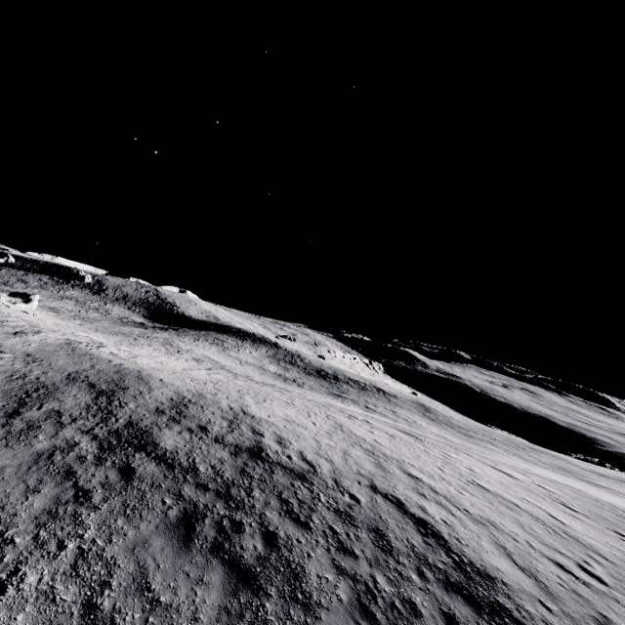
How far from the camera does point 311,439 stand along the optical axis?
13484mm

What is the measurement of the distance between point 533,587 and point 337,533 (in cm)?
542

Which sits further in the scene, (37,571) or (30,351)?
(30,351)

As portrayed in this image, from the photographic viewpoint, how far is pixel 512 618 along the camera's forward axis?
7.01 m

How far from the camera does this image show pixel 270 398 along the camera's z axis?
19688 millimetres

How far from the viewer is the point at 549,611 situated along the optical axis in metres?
7.55

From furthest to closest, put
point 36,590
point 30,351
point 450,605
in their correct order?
point 30,351, point 450,605, point 36,590

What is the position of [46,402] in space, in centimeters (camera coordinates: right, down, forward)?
(-866, 294, 1017)

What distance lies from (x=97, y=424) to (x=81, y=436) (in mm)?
804

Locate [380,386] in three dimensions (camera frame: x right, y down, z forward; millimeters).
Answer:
(15610, 16958, 71875)

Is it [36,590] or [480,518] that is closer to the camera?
[36,590]

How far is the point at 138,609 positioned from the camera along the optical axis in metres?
5.17

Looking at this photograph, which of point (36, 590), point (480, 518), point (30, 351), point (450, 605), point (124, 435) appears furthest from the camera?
point (30, 351)

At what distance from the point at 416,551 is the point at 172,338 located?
2210 inches

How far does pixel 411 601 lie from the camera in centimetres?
673

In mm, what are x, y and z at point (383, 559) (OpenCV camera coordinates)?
(1741, 6063, 7684)

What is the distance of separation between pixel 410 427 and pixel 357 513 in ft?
110

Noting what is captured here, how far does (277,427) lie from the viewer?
13797 millimetres

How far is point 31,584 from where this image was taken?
16.6 feet

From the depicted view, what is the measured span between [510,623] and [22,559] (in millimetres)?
9803

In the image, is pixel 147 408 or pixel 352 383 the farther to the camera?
pixel 352 383

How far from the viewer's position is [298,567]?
6754 millimetres

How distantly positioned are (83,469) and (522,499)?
17.4m
